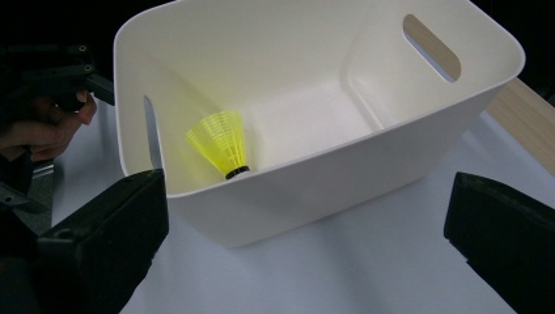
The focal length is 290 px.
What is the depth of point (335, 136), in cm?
32.9
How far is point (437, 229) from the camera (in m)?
0.270
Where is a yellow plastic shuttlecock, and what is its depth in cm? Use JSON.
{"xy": [215, 136], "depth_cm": 28.5}
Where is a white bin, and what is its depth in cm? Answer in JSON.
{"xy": [358, 96], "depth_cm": 35.5}
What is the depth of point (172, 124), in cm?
27.1
